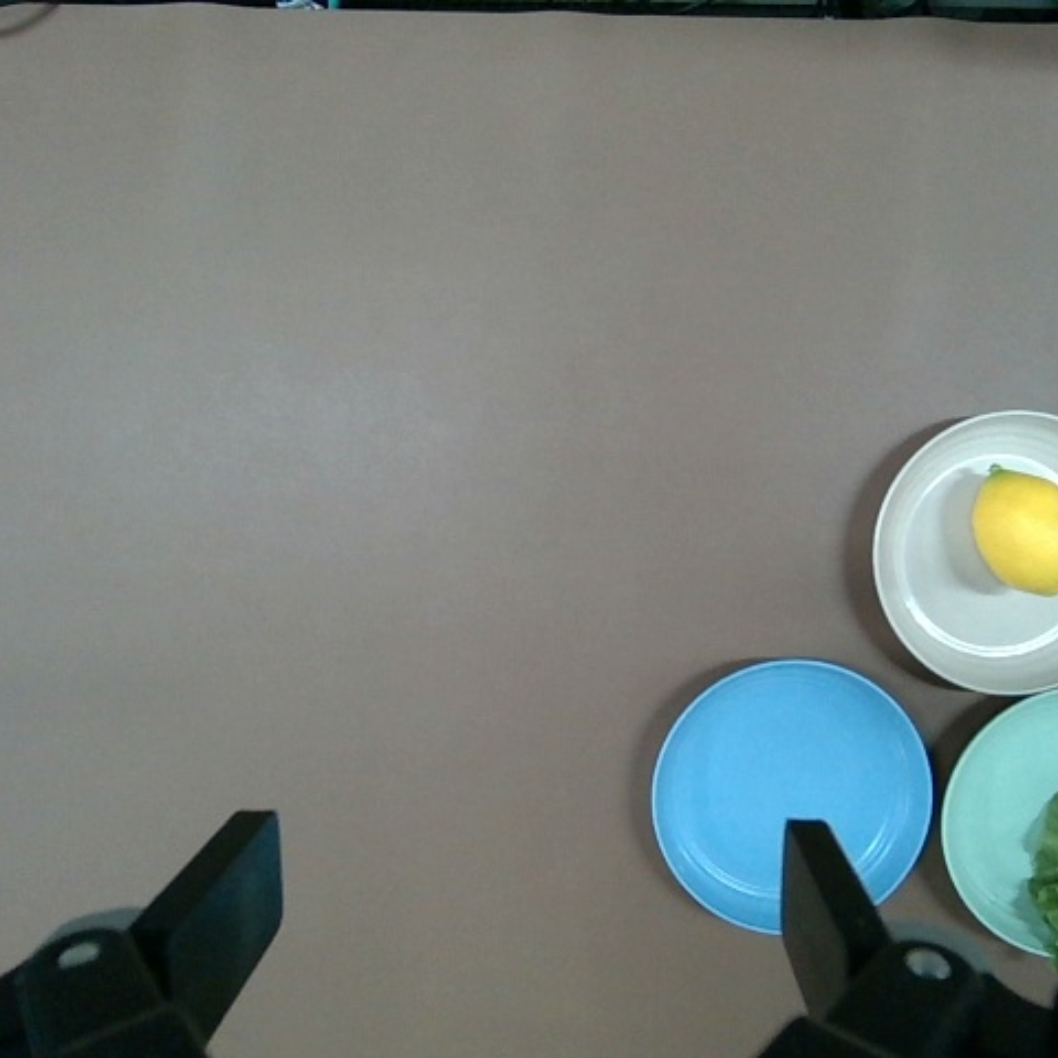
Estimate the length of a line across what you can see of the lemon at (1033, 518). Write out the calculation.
Actual size ≈ 7.2 cm
Endpoints: (1016, 587), (1043, 480)
Size in the image = √((1043 - 1016)² + (587 - 480)²) = 110 px
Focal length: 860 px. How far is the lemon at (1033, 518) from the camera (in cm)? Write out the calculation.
Depth = focal length × actual size / size in the image = 860 × 7.2 / 110 = 56.3 cm
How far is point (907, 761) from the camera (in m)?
0.60
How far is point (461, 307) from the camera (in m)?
0.61
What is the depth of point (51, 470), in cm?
61.5
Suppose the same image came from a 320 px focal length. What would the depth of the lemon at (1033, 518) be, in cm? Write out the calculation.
Depth = focal length × actual size / size in the image = 320 × 7.2 / 110 = 20.9 cm
